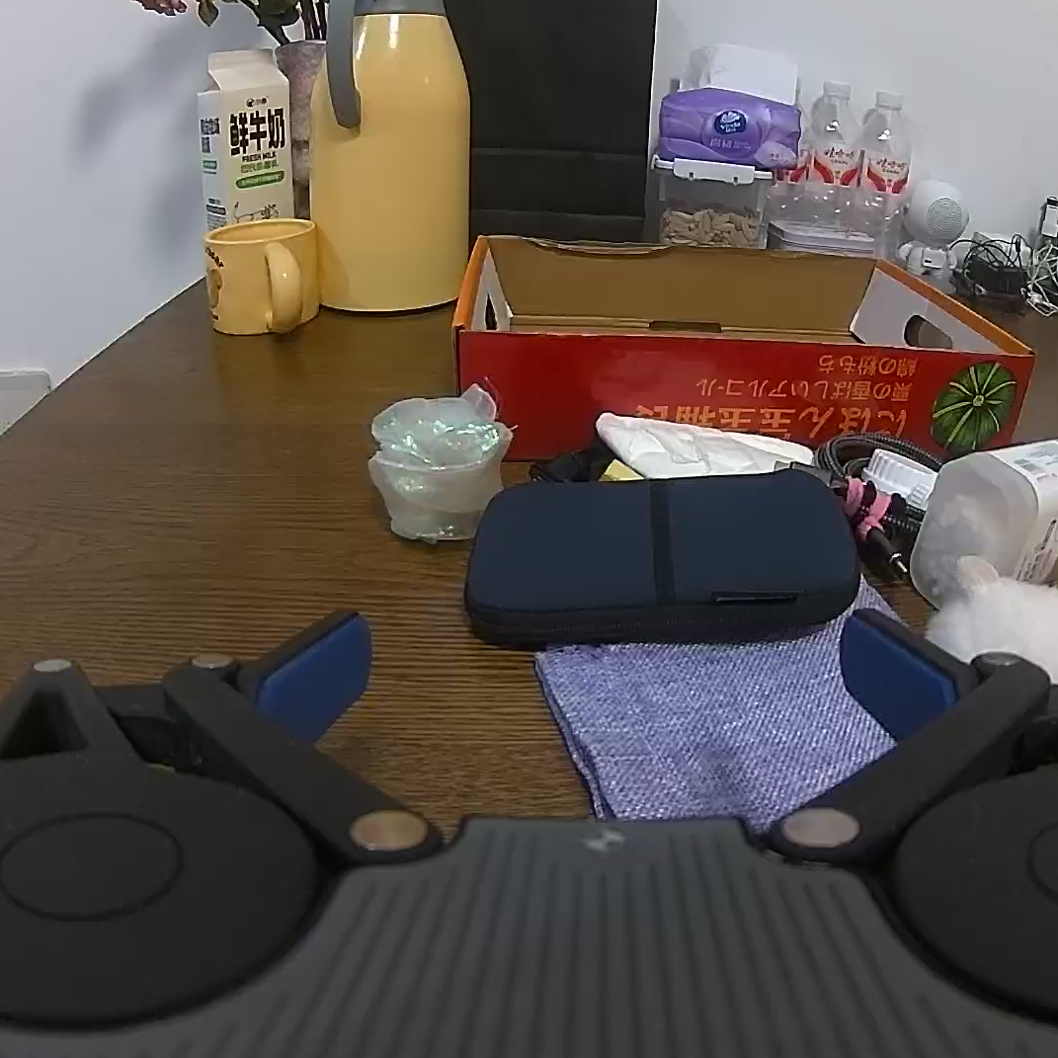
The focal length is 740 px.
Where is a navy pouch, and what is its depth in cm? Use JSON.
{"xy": [741, 556], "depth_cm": 25.4}
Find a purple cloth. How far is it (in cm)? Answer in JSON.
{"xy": [670, 730], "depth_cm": 22.0}
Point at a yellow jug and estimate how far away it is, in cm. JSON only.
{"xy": [390, 101], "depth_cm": 51.8}
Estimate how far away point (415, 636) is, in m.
0.26
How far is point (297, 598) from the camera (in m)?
0.27
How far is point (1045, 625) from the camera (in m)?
0.20
